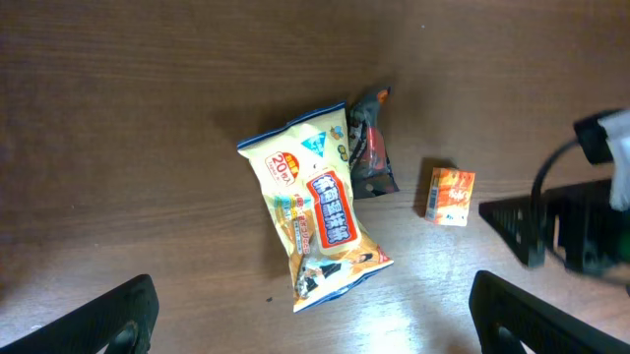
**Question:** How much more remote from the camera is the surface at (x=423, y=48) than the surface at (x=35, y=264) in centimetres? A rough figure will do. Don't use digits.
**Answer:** eight centimetres

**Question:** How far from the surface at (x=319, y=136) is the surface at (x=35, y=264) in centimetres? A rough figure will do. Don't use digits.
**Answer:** thirty-three centimetres

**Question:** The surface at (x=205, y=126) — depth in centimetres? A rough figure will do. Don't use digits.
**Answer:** thirty-six centimetres

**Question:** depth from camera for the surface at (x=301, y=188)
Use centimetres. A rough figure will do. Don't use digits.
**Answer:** thirty-six centimetres

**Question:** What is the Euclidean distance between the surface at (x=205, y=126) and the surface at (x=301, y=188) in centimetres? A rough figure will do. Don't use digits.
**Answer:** thirteen centimetres

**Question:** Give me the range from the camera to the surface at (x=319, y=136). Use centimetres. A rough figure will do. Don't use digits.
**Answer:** thirty-six centimetres

